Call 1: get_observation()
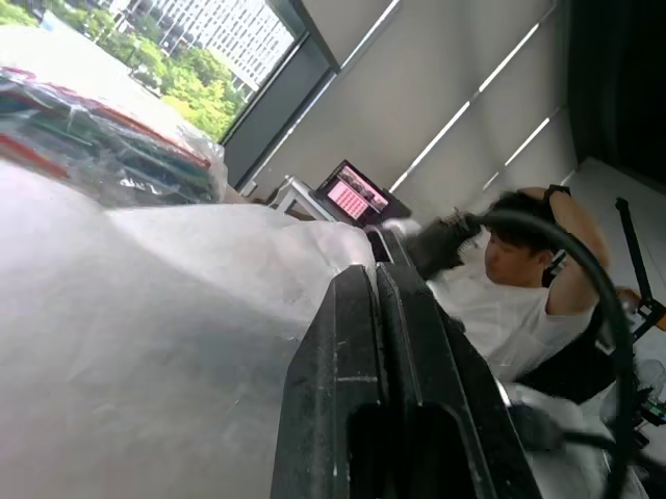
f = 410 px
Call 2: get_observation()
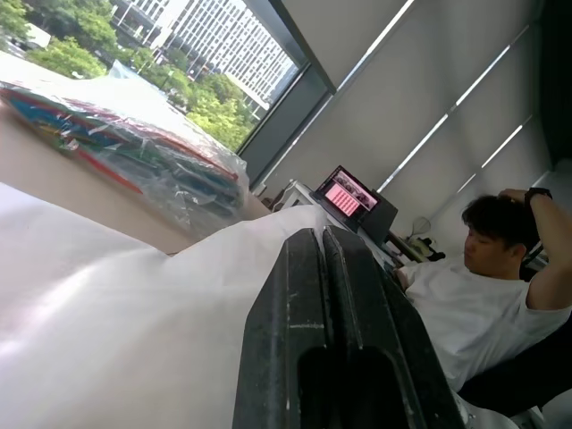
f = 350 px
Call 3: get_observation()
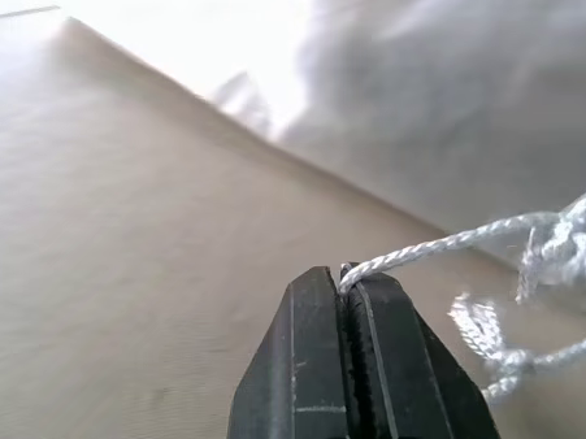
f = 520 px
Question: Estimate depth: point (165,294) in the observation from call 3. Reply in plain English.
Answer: About 5.0 inches from the camera.

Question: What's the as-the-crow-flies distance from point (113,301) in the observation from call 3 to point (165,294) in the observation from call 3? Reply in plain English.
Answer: ~0.5 inches

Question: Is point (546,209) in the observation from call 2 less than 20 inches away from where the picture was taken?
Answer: no

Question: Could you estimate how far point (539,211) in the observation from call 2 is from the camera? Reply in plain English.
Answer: 34.4 inches from the camera.

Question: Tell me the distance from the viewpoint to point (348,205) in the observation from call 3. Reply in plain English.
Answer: Point (348,205) in the observation from call 3 sits about 6.2 inches away.

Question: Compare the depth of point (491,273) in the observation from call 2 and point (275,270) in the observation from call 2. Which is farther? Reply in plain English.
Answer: I think point (491,273) in the observation from call 2.

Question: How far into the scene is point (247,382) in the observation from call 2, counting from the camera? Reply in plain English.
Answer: Looks like 2.3 inches.

